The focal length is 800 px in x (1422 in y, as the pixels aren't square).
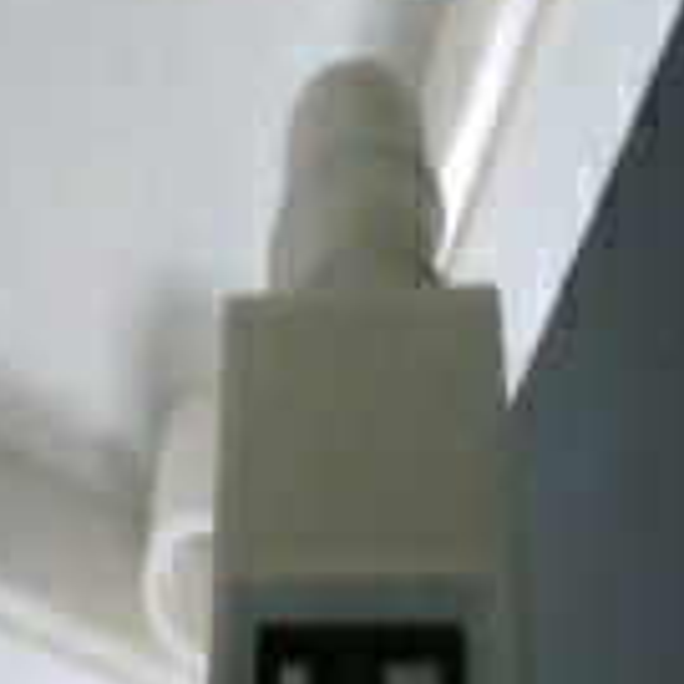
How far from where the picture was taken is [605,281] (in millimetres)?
199

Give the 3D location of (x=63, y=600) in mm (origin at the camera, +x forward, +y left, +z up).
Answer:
(198, 70, -37)

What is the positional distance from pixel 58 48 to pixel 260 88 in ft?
0.14

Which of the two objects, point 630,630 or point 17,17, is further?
point 630,630

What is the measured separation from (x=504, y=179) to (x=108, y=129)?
8.7 centimetres

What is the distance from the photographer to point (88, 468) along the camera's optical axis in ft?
0.70

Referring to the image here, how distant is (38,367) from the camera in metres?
0.20

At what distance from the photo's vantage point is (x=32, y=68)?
0.17 m

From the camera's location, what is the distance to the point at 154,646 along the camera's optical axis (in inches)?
8.14

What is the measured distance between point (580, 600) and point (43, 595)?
0.15 metres

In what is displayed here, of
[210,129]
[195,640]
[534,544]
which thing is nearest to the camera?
[210,129]

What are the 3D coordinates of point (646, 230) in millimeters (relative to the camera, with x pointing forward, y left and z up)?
(194, -72, 15)

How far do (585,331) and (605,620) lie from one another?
0.209 ft

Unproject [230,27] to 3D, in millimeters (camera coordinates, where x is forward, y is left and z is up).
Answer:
(172, 24, 38)

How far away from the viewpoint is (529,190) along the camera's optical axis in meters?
0.16

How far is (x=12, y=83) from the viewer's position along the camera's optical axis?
175 mm

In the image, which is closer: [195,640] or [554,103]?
[554,103]

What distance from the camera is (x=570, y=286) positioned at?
19.9 cm

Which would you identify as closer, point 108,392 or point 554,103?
point 554,103

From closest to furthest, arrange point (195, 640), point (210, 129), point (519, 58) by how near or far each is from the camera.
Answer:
1. point (519, 58)
2. point (210, 129)
3. point (195, 640)

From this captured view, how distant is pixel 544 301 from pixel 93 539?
4.74 inches

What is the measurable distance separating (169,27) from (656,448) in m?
0.14

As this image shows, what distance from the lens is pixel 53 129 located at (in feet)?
0.59
